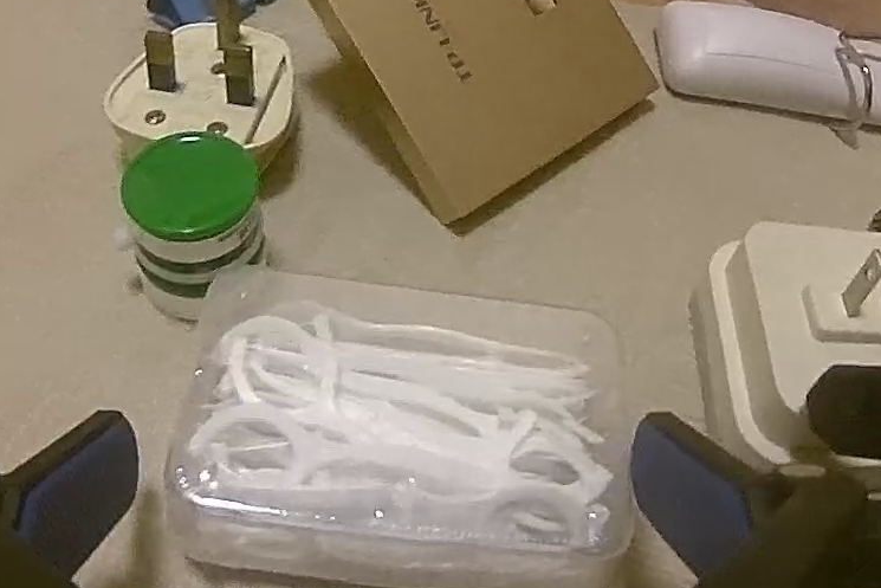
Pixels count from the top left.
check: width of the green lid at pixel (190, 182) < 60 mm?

Yes

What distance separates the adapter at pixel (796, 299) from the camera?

18.3 cm

